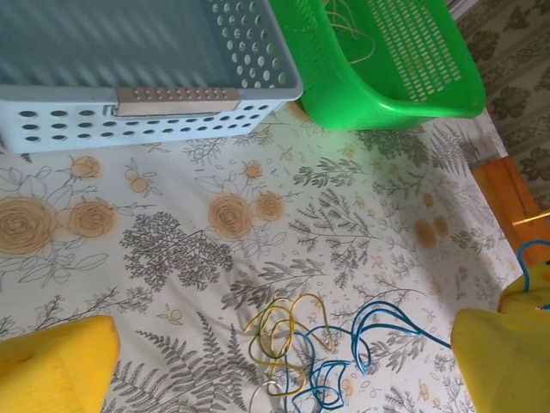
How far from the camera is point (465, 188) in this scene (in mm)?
509

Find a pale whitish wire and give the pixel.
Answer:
[253,395]

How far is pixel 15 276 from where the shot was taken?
0.660 ft

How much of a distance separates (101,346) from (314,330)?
0.755 feet

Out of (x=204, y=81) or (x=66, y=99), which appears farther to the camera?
(x=204, y=81)

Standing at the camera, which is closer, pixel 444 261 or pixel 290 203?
pixel 290 203

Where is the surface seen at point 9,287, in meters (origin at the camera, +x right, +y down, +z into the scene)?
(-0.160, 0.048, 0.198)

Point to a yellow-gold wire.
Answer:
(288, 331)

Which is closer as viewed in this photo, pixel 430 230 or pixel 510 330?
pixel 510 330

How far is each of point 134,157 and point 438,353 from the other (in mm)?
361

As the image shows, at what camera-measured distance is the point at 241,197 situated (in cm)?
30.2

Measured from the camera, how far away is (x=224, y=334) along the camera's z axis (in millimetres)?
252

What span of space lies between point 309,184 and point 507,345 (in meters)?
0.283

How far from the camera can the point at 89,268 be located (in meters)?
0.222

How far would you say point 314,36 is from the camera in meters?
0.323

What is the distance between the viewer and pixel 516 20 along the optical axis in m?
0.660

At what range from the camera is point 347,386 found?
0.289m

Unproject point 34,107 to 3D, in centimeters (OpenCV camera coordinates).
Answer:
(-12.6, -5.1, 17.1)

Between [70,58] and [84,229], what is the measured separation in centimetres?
14.0
